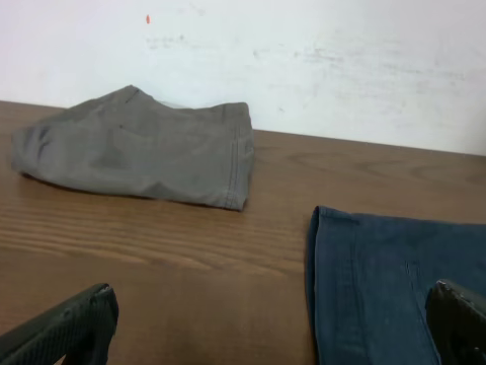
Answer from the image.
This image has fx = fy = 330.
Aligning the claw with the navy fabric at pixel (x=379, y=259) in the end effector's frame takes 11.1 centimeters right and 14.9 centimeters down.
